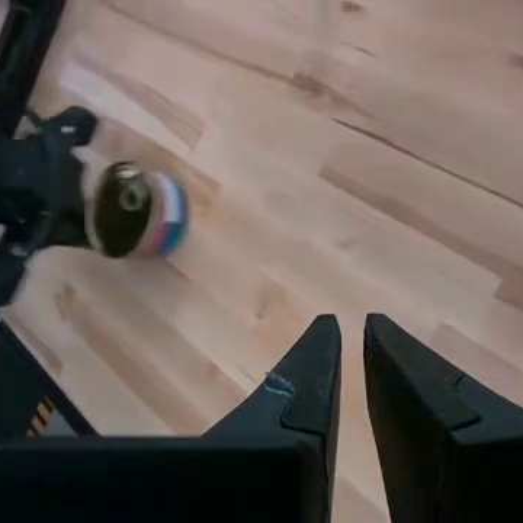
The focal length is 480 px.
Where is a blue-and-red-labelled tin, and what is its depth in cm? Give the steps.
Location: (137, 209)
Edge pixels: (87, 209), (188, 209)
Span in pixels = 188 - 87 = 101 px
Actual span: about 8.4 cm
Depth = focal length * actual span / span in pixels = 480 * 8.4 / 101 = 39.9 cm
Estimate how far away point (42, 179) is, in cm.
34.6
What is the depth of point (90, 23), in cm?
52.3
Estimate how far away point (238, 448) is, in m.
0.036
